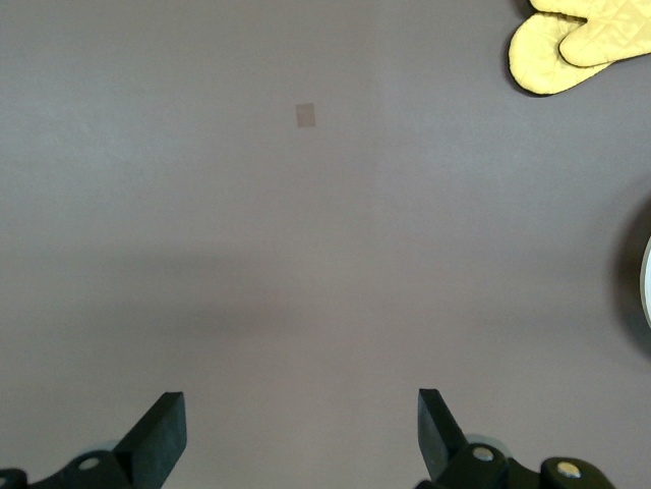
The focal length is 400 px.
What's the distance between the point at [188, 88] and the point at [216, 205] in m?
0.156 m
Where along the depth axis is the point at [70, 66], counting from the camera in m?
0.510 m
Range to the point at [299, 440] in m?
0.587 m
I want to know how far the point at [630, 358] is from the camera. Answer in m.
0.561 m
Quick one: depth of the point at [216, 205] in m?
0.534 m
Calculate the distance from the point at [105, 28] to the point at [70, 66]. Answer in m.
0.068 m
